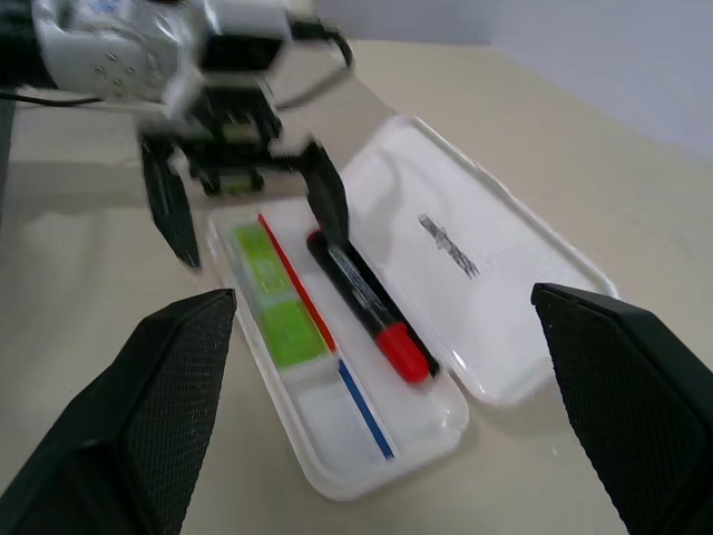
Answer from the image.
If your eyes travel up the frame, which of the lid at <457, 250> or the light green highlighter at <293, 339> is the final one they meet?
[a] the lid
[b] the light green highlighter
[a] the lid

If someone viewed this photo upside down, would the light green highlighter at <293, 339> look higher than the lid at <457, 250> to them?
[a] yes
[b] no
[a] yes

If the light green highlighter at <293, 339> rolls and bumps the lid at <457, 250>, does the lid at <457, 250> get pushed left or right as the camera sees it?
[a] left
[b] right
[b] right

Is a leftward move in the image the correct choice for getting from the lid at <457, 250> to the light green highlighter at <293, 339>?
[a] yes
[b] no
[a] yes

